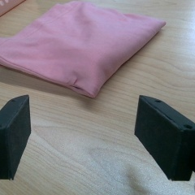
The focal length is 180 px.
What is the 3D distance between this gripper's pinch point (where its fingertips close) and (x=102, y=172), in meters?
0.052

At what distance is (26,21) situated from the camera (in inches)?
12.36

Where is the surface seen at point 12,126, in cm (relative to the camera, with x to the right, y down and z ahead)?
(-3.5, 1.2, 6.9)

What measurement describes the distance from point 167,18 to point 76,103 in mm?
196

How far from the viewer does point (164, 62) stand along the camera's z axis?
206 mm

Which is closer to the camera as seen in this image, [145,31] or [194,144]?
[194,144]

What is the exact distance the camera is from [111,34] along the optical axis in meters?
0.196

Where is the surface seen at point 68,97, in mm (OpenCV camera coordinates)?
(-30, 0, 179)

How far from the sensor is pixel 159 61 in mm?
209

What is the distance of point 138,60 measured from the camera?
0.212 meters

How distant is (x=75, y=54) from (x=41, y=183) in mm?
120

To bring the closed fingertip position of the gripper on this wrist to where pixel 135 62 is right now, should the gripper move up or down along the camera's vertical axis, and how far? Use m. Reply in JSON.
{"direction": "up", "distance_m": 0.047}

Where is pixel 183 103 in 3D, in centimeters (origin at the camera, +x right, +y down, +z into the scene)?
(7.3, 0.5, 16.8)

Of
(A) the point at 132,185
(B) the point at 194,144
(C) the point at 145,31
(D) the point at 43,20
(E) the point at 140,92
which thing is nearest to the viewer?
(B) the point at 194,144

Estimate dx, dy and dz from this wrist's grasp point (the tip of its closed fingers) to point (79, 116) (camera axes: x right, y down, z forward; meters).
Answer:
(-0.007, 0.011, 0.051)

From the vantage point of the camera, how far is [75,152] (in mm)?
140

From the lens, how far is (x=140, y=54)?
219 mm

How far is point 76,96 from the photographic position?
18.0 cm

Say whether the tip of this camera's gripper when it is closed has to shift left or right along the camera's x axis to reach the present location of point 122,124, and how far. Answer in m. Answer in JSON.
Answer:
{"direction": "right", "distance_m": 0.030}

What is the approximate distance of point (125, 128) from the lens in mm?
153

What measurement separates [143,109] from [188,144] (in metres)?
0.030

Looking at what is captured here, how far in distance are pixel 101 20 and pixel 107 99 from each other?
11.5 cm

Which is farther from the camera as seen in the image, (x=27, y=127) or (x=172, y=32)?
(x=172, y=32)

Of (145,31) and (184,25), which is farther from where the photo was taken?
(184,25)

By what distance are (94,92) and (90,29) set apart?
0.306 ft

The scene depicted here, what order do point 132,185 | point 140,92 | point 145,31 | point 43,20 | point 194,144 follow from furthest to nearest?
point 43,20, point 145,31, point 140,92, point 132,185, point 194,144

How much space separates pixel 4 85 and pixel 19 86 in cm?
2.1
